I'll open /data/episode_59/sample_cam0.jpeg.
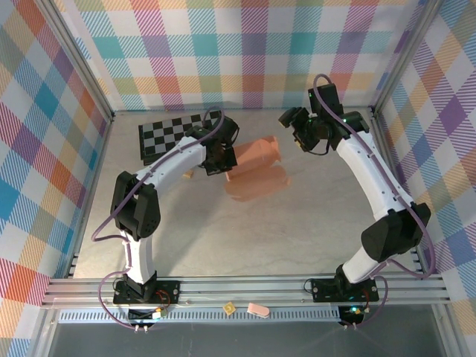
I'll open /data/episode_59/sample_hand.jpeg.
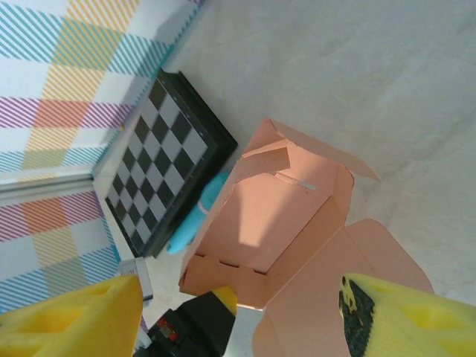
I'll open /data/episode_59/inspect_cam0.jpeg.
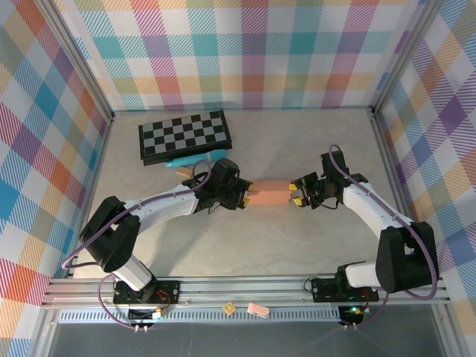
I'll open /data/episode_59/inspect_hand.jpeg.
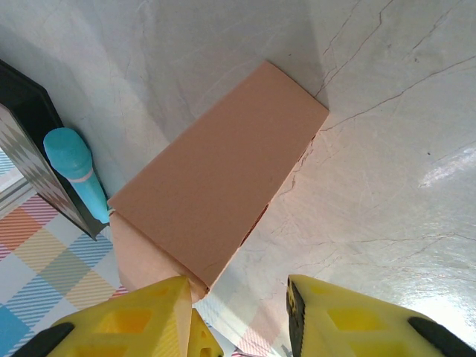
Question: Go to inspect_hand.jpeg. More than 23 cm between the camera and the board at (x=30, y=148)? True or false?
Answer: True

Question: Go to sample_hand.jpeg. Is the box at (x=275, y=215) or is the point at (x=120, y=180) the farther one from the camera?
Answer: point at (x=120, y=180)

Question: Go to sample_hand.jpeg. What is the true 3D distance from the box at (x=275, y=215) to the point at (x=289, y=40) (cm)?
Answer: 21.9

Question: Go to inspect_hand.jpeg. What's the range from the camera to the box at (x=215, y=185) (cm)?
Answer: 10.2

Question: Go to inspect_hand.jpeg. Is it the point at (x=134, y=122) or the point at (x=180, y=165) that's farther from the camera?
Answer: point at (x=134, y=122)

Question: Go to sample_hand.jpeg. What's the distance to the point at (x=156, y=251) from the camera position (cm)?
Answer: 60.7

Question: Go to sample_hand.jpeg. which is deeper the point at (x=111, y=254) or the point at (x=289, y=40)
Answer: point at (x=111, y=254)

